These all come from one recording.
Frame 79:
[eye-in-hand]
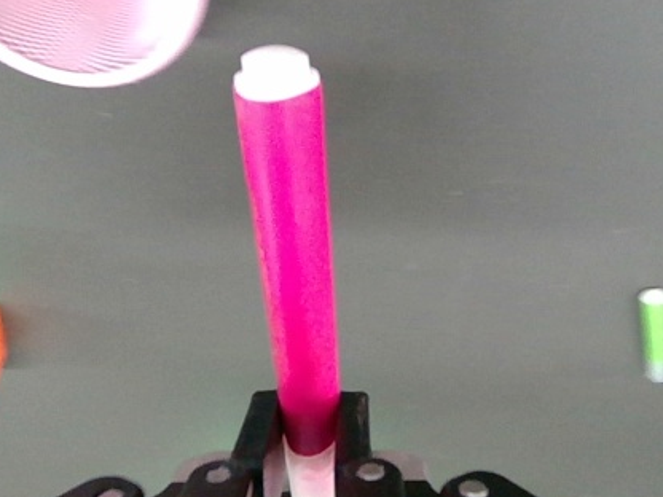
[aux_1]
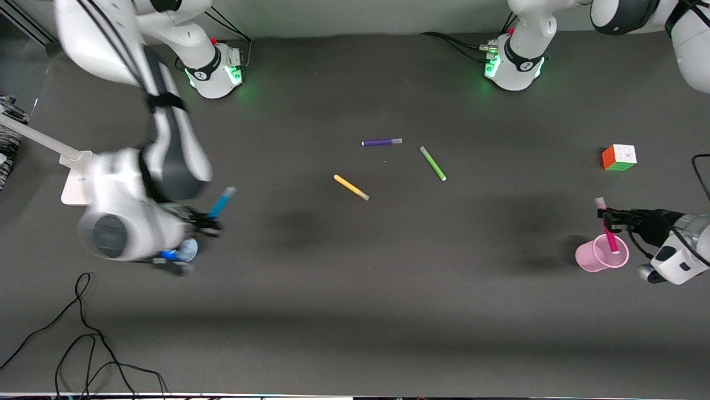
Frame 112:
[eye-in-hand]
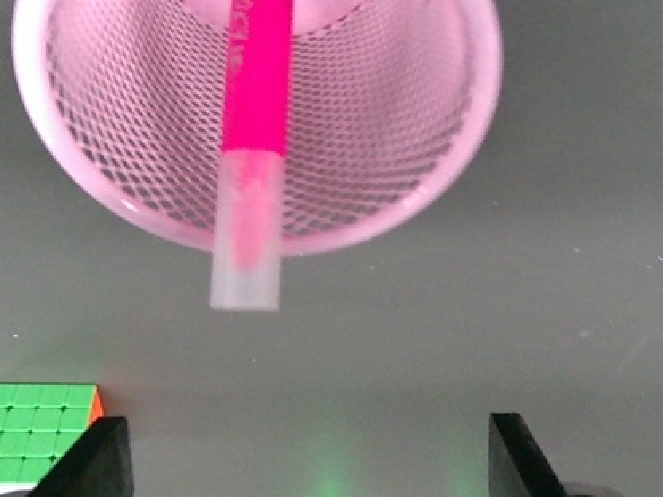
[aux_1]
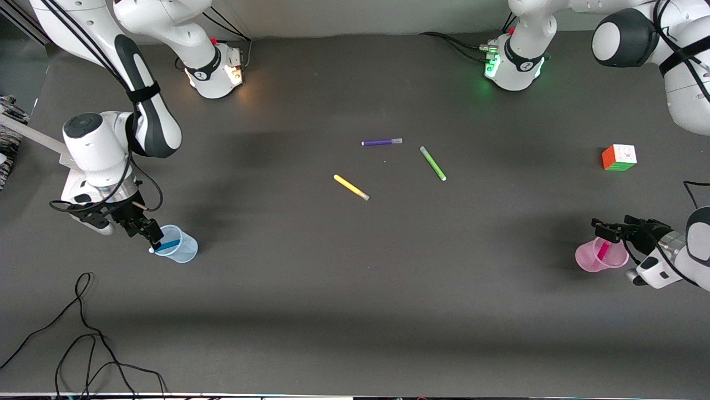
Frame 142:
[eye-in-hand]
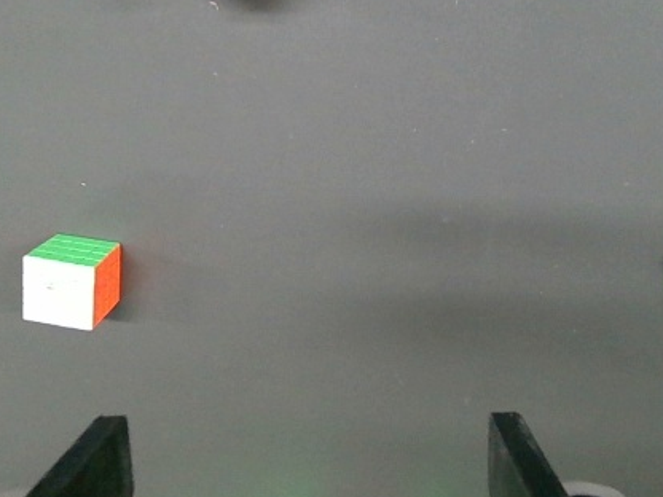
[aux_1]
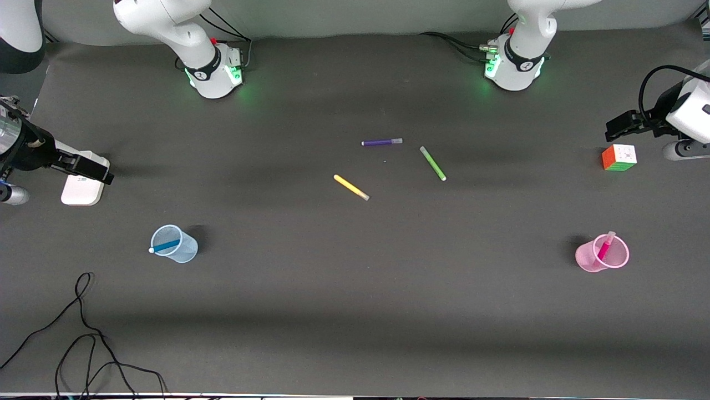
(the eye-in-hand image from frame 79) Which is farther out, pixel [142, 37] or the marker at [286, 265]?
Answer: pixel [142, 37]
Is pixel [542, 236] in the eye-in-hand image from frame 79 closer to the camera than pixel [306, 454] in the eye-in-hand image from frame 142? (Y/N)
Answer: Y
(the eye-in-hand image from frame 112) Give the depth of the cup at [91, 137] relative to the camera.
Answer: 12.9 cm
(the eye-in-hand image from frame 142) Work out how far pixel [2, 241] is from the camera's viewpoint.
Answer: 57.8 cm
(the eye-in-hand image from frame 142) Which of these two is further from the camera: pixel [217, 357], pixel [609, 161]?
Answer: pixel [217, 357]
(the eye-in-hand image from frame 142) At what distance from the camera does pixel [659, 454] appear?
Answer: 60.7 cm
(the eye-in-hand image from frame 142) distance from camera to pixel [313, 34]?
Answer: 49.6 cm
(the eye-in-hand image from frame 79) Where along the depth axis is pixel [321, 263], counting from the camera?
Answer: 12.0 cm
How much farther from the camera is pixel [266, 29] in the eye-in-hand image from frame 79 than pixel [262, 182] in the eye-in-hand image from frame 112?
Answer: 18.9 cm
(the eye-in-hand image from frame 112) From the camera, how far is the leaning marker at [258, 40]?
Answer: 13.2 cm
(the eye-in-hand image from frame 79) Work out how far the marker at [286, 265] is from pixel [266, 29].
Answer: 23.7 cm
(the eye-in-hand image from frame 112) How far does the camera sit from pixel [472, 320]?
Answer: 34.9 cm
